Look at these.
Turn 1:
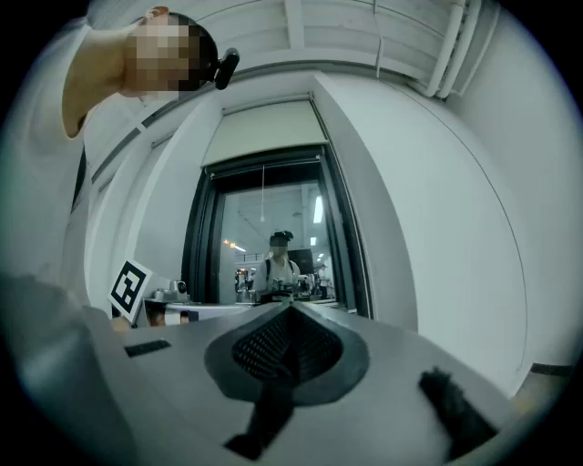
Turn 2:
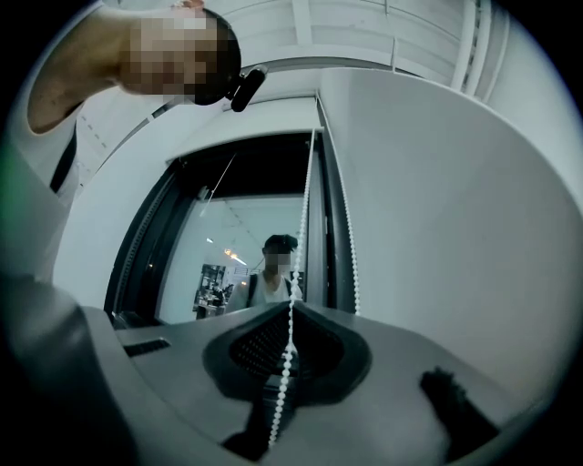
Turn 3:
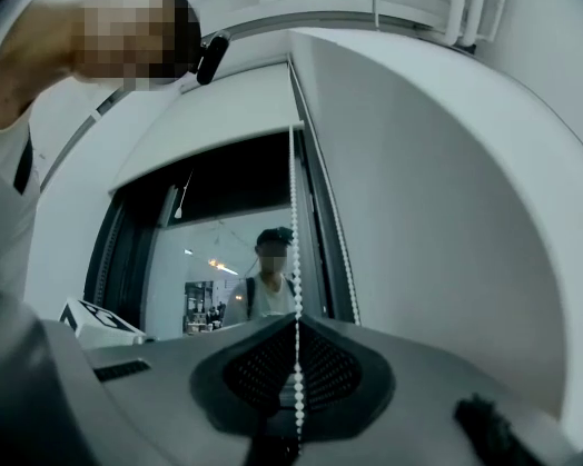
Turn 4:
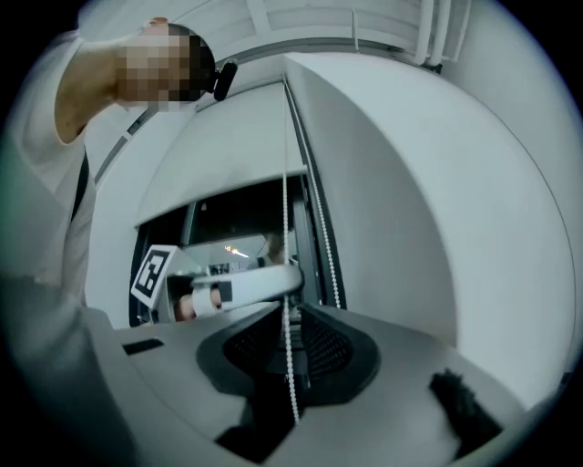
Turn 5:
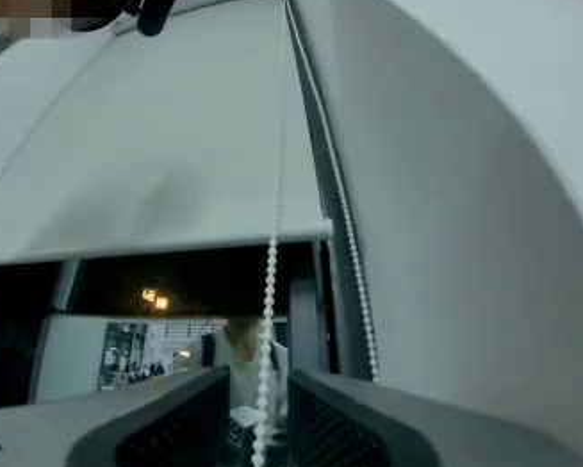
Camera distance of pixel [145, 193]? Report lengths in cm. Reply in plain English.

The depth of pixel [145, 193] is 33.2 cm.

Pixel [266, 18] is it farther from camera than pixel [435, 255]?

Yes

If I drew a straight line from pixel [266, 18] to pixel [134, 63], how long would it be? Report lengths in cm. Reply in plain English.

The distance separating pixel [266, 18] and pixel [134, 63] is roughly 40.0 cm.

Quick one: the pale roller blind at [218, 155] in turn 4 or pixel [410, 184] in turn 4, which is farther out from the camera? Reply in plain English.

In terms of distance to the camera, between pixel [410, 184] in turn 4 and the pale roller blind at [218, 155] in turn 4 the larger belongs to the pale roller blind at [218, 155] in turn 4.

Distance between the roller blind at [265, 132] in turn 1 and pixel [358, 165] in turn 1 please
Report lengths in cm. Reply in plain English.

The distance of the roller blind at [265, 132] in turn 1 from pixel [358, 165] in turn 1 is about 61.7 cm.

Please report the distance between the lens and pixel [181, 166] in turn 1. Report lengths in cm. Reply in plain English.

Measured from the camera, pixel [181, 166] in turn 1 is 53.0 cm away.

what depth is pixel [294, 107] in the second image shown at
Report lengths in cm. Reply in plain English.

The distance from the camera to pixel [294, 107] in the second image shown is 59.6 cm.

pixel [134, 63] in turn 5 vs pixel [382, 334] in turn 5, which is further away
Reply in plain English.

Measured from the camera, the farther of pixel [134, 63] in turn 5 and pixel [382, 334] in turn 5 is pixel [134, 63] in turn 5.

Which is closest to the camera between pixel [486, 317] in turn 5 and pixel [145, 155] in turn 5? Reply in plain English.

From the camera's viewpoint, the closer of pixel [486, 317] in turn 5 and pixel [145, 155] in turn 5 is pixel [486, 317] in turn 5.

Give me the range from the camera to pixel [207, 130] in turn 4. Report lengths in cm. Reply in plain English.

Pixel [207, 130] in turn 4 has a depth from the camera of 52.8 cm.

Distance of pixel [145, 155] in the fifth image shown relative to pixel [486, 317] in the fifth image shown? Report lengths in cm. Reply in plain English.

The segment joining pixel [486, 317] in the fifth image shown and pixel [145, 155] in the fifth image shown has a length of 44.3 cm.

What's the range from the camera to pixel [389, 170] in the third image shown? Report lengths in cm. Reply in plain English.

Pixel [389, 170] in the third image shown sits 9.1 cm from the camera.

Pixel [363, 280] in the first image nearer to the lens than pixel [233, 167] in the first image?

Yes

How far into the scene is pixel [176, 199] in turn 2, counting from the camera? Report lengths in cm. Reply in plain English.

Along the camera's viewing axis, pixel [176, 199] in turn 2 is 54.7 cm out.

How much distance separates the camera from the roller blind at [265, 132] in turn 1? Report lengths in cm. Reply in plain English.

The distance from the camera to the roller blind at [265, 132] in turn 1 is 72.9 cm.

